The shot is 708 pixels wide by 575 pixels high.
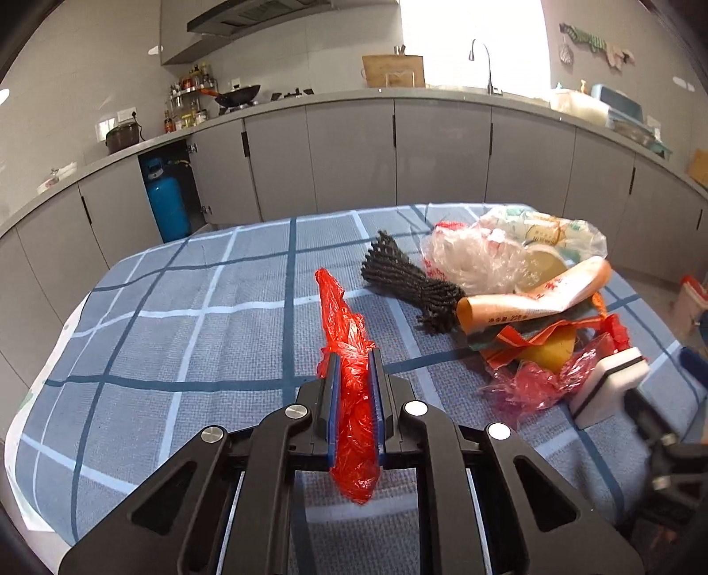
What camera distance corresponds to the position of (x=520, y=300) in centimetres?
17.8

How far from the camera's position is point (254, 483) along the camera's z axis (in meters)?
0.045

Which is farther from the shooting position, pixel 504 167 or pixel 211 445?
pixel 504 167

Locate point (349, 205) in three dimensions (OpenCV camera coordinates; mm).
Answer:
(-7, -435, 1357)

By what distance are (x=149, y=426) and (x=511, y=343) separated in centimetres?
28.9

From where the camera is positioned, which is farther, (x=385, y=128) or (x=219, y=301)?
(x=385, y=128)

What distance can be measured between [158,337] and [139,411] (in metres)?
0.096

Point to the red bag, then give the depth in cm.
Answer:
(350,354), 13.2 cm

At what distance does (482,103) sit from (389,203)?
0.673 metres

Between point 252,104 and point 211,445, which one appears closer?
point 211,445

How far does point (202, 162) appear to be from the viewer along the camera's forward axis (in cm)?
141.4

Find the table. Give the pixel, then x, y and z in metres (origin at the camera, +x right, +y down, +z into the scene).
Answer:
[177, 335], at (-0.185, 0.049, 0.248)

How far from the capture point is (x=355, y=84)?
138.8cm

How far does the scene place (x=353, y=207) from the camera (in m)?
1.358

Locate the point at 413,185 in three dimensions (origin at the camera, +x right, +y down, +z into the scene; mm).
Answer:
(291, -490, 1191)

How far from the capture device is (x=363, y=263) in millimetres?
283

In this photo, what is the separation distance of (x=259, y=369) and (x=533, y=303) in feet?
0.745

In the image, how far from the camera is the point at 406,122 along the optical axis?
1015 millimetres

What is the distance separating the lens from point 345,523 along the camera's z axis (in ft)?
0.378
